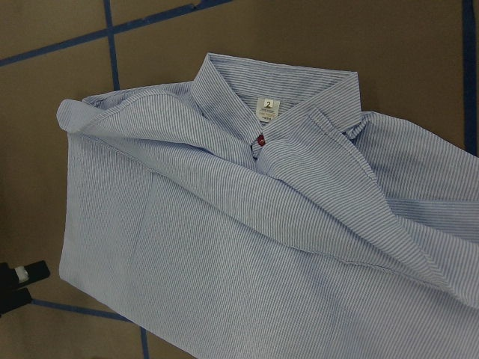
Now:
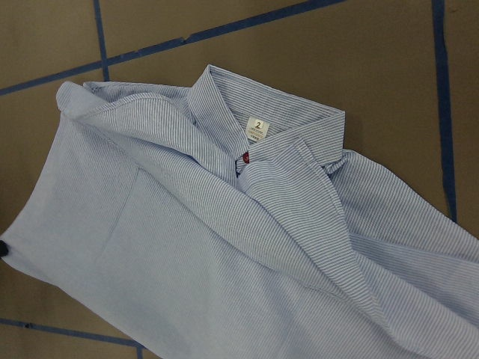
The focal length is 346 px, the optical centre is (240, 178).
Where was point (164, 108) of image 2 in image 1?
moved
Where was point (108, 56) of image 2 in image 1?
[113, 24]
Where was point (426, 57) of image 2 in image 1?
[452, 24]
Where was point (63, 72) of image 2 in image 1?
[67, 41]
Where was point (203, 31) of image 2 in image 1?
out of view
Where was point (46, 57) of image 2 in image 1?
[49, 25]
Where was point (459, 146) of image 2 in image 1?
out of view
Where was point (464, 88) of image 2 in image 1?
out of view
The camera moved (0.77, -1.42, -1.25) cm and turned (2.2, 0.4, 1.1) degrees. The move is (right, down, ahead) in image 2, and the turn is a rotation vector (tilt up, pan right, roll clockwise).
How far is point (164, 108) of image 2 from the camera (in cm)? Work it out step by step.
In image 1: it moved, so can't triangulate
Depth by eye: about 36.0 cm
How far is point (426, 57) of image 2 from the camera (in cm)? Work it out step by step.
In image 1: (452, 24)
Lens distortion: small
Corrected for the turn = (452, 24) rotated by (-2.2, -0.4, -1.1) degrees = (442, 36)
Disparity in y = 36 - 57 = -21 px
Pixels from centre = 36 - 178 = -142 px
Depth = (focal length * move down - pixels from centre * move ahead) / disparity = (346 * (-1.42) - (-142) * (-1.25)) / (-21) = (-491.32 - 177.5) / (-21) = -668.82 / (-21) = 31.8 cm
